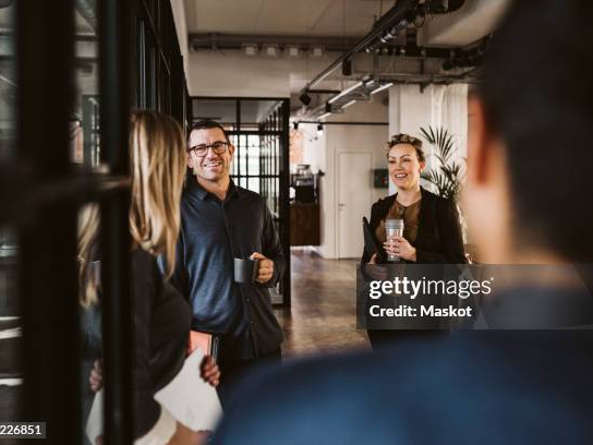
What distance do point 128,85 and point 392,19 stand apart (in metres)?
4.93

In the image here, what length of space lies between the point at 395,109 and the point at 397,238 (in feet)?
21.8

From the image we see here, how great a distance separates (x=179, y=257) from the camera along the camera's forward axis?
1.77 metres

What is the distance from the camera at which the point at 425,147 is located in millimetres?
8719

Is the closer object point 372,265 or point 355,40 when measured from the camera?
point 372,265

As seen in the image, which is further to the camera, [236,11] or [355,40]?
[355,40]

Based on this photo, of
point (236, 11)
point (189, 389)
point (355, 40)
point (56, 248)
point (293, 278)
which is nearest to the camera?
point (56, 248)

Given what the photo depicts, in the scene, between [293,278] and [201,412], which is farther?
[293,278]

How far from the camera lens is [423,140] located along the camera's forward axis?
29.3 feet

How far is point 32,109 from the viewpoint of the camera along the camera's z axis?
0.27 metres

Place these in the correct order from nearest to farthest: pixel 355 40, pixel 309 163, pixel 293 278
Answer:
pixel 355 40 < pixel 293 278 < pixel 309 163

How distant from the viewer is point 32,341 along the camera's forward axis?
286mm

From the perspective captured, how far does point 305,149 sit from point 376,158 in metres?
3.33

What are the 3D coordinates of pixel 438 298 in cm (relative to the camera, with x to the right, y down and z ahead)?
(84, 45, 346)

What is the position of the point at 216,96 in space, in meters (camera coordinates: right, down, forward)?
(-1.06, -1.67, 7.71)

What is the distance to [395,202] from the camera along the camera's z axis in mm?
3186

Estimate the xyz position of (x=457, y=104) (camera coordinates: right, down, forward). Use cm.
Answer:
(252, -186, 914)

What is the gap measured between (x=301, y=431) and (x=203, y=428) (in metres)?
0.38

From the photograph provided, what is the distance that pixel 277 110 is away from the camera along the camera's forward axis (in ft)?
24.4

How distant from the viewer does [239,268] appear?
6.14 ft

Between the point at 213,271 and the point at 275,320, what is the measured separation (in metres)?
0.46

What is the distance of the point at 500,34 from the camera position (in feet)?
2.27

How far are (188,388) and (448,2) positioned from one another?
15.1ft
